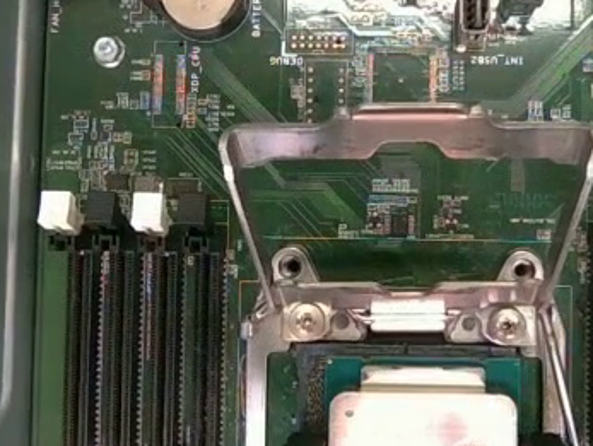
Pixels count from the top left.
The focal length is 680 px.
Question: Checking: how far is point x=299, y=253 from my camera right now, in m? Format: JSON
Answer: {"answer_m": 0.164}

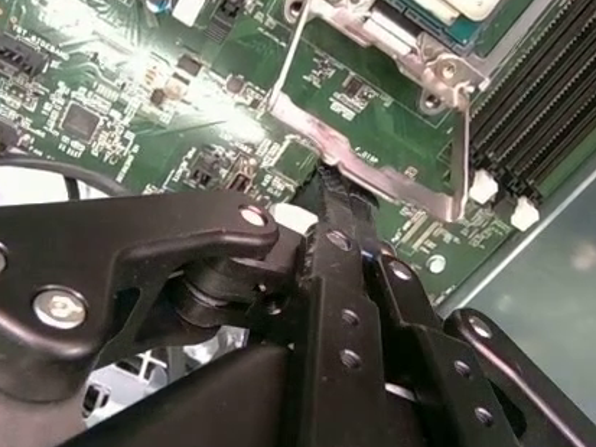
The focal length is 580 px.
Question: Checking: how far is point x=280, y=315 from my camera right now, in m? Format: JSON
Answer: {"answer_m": 0.105}

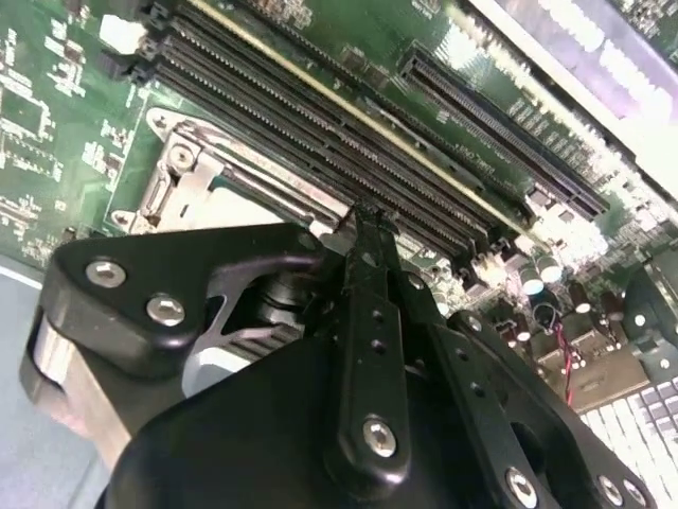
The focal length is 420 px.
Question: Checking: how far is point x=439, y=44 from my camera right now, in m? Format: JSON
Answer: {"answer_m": 0.125}

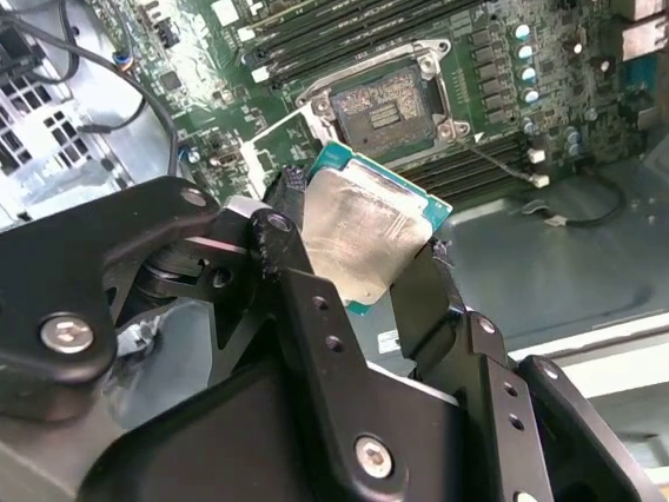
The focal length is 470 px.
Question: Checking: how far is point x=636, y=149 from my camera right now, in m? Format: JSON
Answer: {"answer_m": 0.323}

